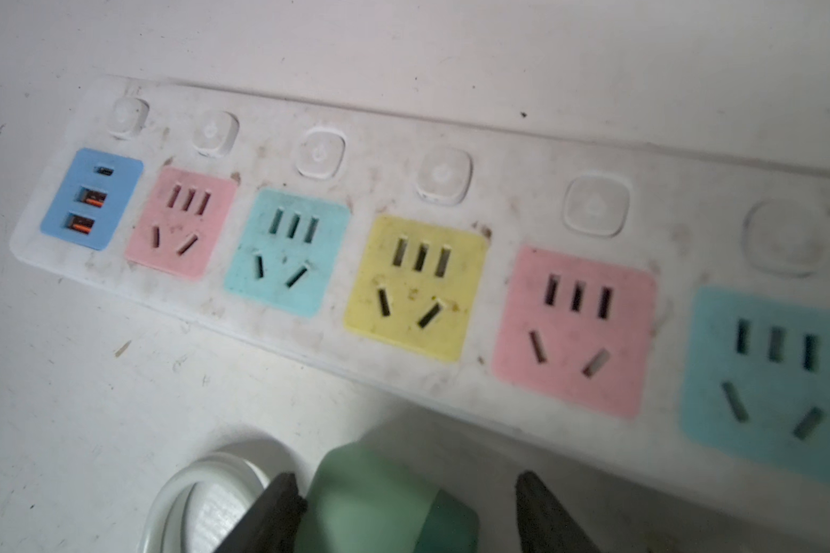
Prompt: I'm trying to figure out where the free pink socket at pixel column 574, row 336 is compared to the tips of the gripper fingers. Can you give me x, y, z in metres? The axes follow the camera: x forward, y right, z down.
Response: -0.006, 0.042, -0.039

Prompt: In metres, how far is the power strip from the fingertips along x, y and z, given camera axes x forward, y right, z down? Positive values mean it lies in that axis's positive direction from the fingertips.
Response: -0.008, 0.062, -0.044

